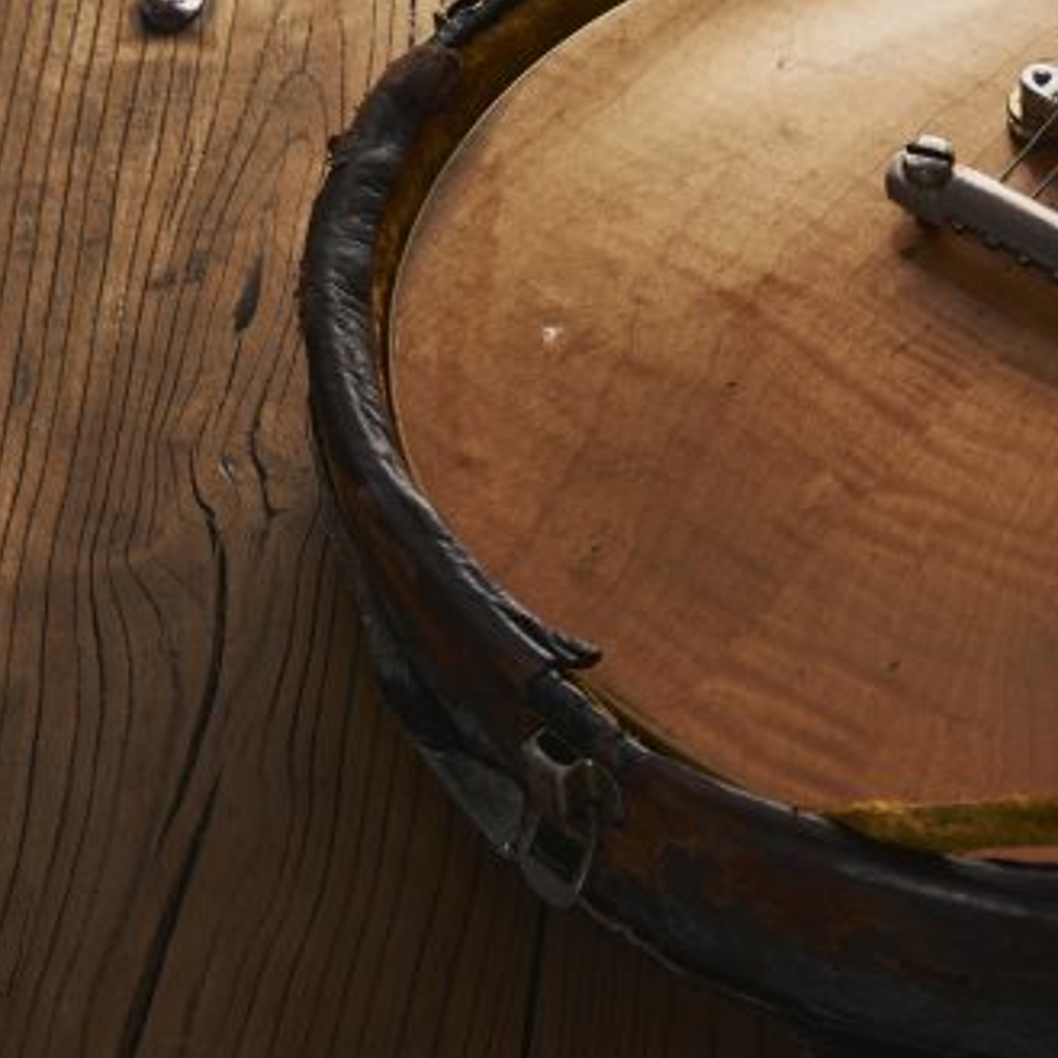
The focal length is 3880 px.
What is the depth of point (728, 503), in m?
0.908
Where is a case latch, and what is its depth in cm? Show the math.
Location: (561, 818)
Edge pixels: (557, 905), (561, 741)
Size in the image = √((561 − 557)² + (905 − 741)²) = 164 px
True size ≈ 3.8 cm
Depth = focal length × true size / size in the image = 3880 × 3.8 / 164 = 89.9 cm
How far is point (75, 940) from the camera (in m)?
0.982
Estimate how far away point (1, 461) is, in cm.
107.5
